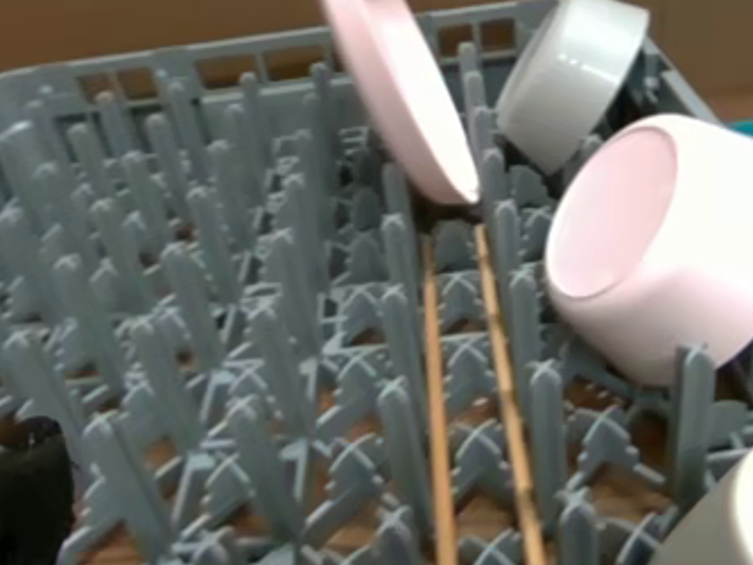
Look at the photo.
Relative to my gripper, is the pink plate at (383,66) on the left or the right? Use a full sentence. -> From the hand's current position, the pink plate at (383,66) is to the left.
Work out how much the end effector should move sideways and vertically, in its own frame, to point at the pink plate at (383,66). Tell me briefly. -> It's 0.021 metres to the left and 0.024 metres down.
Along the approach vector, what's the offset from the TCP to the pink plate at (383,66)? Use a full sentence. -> Along the tool axis, the pink plate at (383,66) sits beyond the tool tip by 0.270 metres.
